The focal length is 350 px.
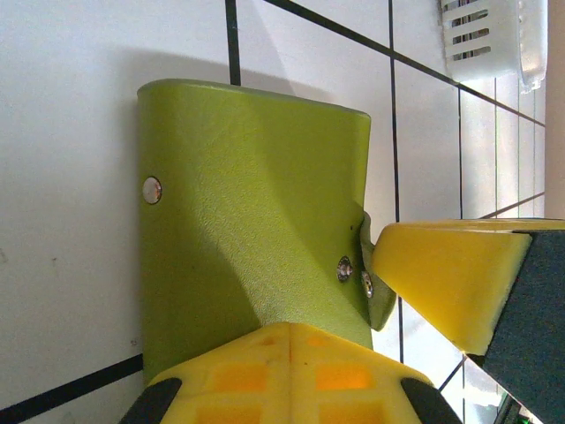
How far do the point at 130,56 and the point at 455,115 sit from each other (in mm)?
221

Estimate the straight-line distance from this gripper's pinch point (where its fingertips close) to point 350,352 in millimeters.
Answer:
25

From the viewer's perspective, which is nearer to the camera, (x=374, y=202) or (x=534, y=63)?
(x=374, y=202)

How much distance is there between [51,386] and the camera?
70mm

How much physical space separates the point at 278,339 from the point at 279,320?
15 millimetres

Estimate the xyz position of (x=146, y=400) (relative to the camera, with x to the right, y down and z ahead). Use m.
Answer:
(-0.022, 0.031, 0.058)

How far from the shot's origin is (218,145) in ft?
0.26

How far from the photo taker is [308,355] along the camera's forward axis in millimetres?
72

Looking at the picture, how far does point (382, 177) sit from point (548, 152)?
0.54m

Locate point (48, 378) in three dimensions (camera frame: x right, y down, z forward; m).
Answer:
(-0.047, 0.033, 0.070)

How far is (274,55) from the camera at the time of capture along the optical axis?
113 millimetres

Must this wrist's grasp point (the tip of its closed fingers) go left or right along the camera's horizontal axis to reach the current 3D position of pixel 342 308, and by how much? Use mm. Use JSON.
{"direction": "right", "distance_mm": 19}

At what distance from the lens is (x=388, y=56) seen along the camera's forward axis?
16.8 cm

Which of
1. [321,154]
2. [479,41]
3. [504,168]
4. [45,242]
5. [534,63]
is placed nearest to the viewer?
[45,242]

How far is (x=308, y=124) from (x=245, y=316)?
5.4 centimetres

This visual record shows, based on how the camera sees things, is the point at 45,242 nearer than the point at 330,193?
Yes

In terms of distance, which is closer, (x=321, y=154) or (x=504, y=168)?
(x=321, y=154)

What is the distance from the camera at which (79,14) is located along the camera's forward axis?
0.238ft

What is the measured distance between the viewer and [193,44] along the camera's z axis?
0.09 m

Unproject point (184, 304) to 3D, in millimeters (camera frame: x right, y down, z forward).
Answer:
(-21, 20, 76)

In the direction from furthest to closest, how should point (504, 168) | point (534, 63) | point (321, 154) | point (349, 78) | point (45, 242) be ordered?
1. point (504, 168)
2. point (534, 63)
3. point (349, 78)
4. point (321, 154)
5. point (45, 242)

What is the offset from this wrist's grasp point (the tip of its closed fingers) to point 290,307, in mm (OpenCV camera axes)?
(1, -8, 4)

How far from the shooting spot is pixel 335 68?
0.14 metres

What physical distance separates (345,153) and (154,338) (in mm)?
75

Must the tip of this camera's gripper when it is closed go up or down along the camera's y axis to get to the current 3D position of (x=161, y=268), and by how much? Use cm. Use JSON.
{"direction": "up", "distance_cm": 2.3}

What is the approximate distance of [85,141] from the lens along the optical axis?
0.243 ft

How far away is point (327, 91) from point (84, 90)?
8.7 centimetres
